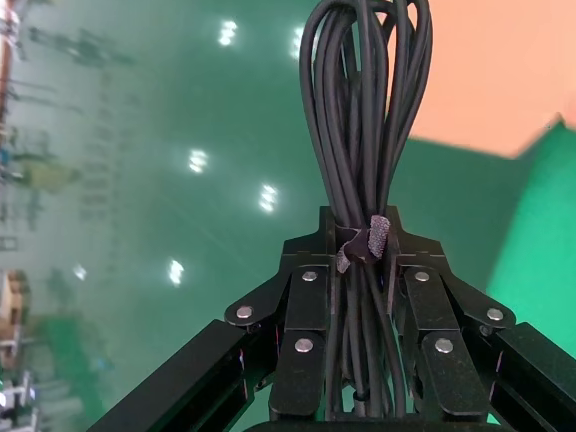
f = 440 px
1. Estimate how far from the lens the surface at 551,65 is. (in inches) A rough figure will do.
Roughly 14in.
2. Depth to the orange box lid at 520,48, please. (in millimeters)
Close to 375mm.
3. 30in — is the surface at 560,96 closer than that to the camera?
Yes
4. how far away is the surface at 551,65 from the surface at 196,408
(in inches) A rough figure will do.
16in or so.
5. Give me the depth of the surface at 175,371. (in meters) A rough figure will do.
The camera is 0.09m from the surface at 175,371.
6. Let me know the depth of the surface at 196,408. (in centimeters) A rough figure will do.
Roughly 9cm from the viewpoint.
